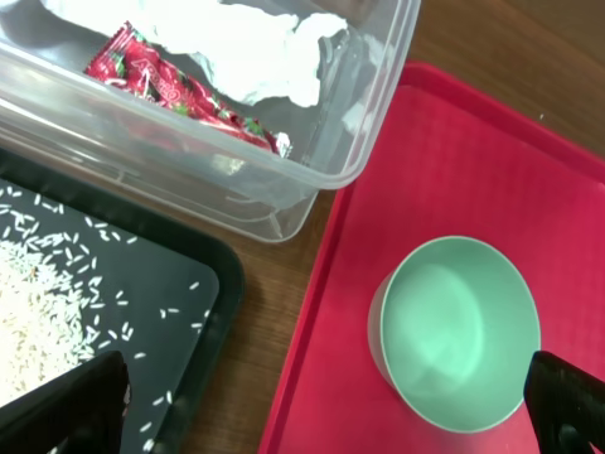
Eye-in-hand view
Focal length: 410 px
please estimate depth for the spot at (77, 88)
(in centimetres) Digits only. 17.0
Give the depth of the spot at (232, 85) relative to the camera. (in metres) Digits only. 0.276
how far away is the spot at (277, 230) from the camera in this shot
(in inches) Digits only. 11.0
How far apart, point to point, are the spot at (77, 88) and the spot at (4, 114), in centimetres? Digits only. 11.5
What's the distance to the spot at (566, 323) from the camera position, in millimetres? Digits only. 332
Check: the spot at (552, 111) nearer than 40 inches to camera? yes
